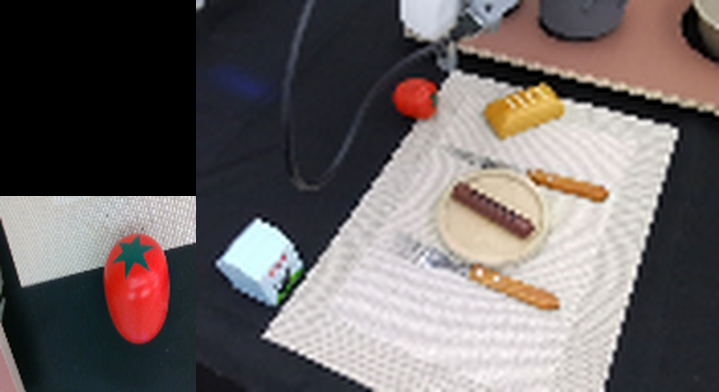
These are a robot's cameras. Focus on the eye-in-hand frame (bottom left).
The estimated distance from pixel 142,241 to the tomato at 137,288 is 2.8 centimetres.
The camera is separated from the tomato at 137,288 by 16.1 centimetres.
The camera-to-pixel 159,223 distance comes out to 18.1 centimetres.
